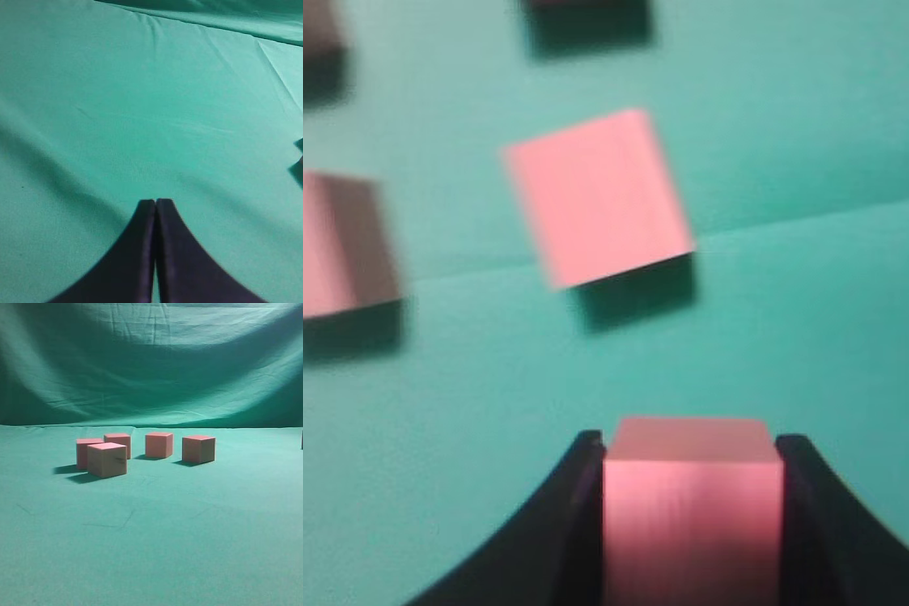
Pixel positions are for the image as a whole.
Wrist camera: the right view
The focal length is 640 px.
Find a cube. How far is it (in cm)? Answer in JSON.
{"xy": [689, 515], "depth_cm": 10.3}
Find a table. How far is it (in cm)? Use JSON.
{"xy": [903, 341], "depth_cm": 15.9}
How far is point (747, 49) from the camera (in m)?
0.151
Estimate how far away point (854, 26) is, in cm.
15.1
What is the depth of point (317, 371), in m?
0.161
